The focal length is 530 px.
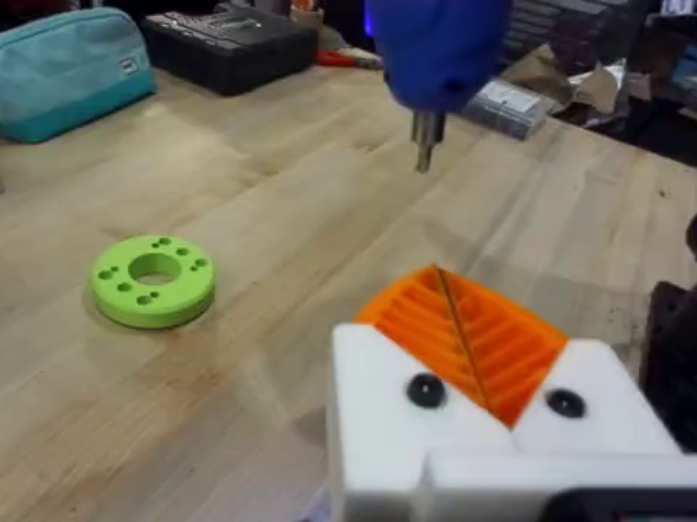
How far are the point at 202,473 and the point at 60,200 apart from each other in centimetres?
29.7

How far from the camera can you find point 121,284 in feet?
1.188

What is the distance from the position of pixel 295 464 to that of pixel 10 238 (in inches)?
11.46

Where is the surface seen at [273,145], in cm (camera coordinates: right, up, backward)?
(-8.9, 13.6, -62.2)

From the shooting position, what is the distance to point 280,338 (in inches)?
15.02

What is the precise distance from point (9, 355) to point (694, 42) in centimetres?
189.8

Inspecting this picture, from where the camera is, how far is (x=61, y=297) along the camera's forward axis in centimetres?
36.7

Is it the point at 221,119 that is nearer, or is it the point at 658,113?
the point at 221,119

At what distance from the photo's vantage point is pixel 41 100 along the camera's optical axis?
1.681 feet

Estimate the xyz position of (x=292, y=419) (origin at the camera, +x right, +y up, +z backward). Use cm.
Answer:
(-3.5, -10.0, -33.0)

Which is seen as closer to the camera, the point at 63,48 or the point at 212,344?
the point at 212,344

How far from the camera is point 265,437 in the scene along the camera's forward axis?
315mm

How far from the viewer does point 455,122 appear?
795 mm

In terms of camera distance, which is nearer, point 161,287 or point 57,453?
point 57,453

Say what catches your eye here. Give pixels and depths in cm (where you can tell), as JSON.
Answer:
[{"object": "teal pouch", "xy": [53, 65], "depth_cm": 52.3}, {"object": "black case", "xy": [234, 42], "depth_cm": 69.6}, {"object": "bright green ring disc", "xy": [153, 279]}]

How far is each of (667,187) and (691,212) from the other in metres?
0.062

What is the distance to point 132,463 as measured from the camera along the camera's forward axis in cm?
28.4

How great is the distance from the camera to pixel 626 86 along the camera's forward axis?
1.647 m
